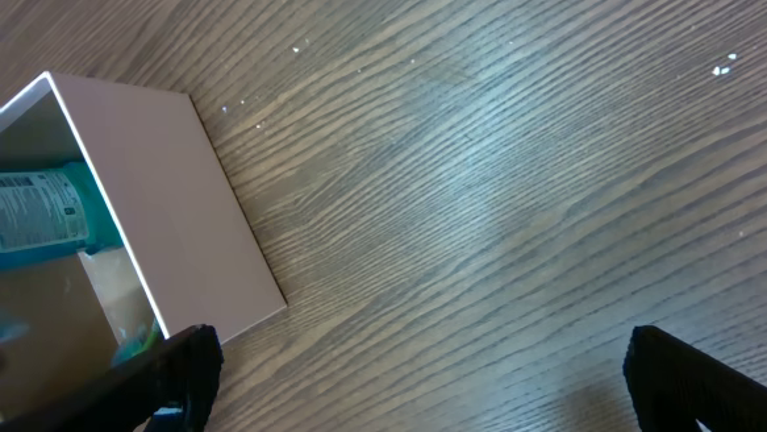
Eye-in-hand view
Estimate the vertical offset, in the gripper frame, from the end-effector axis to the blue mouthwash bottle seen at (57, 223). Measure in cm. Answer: It's 7.5 cm down.
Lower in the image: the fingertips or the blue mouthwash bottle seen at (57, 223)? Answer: The fingertips are lower in the image.
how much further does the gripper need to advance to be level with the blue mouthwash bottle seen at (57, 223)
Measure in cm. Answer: Around 19.4 cm forward.
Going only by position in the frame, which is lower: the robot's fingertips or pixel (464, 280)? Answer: In the frame, the robot's fingertips appear lower than pixel (464, 280).
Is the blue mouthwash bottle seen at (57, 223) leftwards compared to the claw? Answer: Yes
